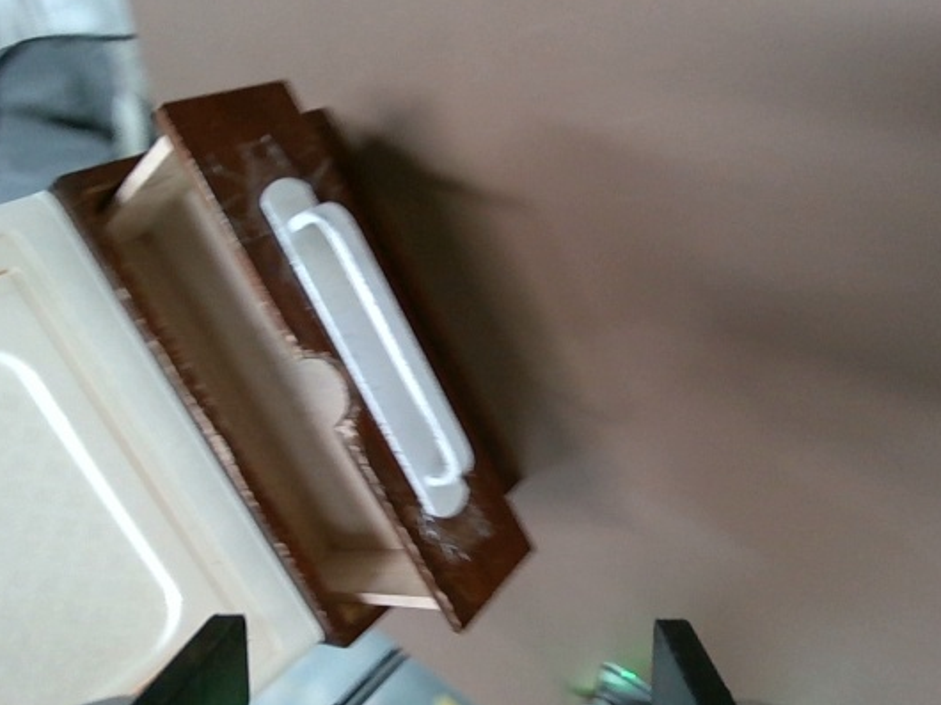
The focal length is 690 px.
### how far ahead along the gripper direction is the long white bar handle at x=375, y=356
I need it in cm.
22.5 centimeters along the approach axis.

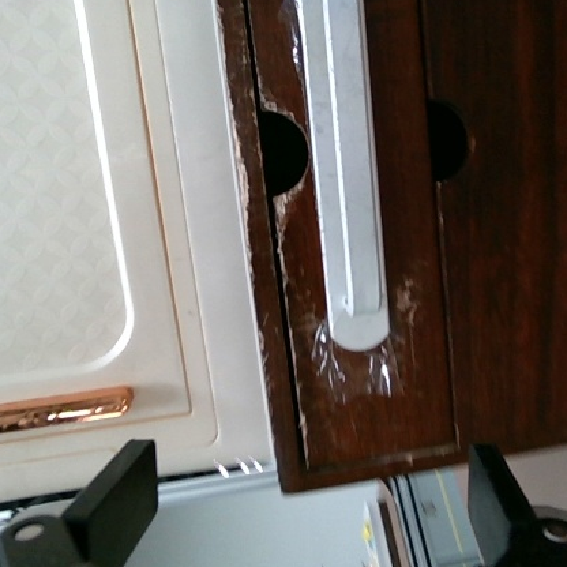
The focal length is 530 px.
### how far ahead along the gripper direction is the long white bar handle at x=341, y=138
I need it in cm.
9.6 centimeters along the approach axis.

